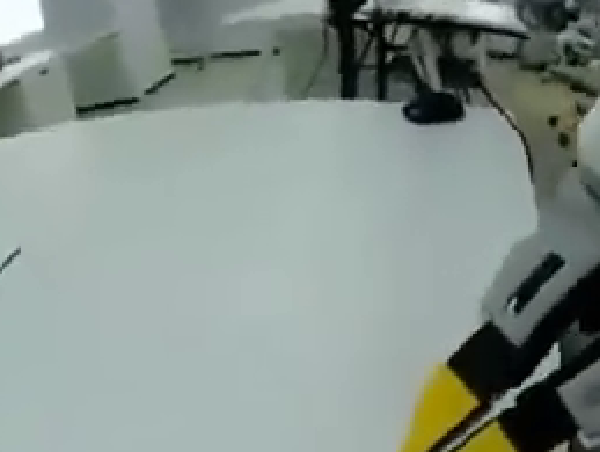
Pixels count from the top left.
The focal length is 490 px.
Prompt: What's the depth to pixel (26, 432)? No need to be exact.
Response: 0.3 m

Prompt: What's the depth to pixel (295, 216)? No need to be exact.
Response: 0.5 m

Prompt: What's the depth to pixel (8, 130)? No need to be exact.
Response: 3.0 m

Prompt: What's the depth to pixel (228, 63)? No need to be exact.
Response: 4.9 m

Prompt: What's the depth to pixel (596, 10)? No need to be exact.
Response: 3.1 m

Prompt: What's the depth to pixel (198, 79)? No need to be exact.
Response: 4.4 m

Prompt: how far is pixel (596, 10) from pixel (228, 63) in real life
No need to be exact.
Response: 3.5 m

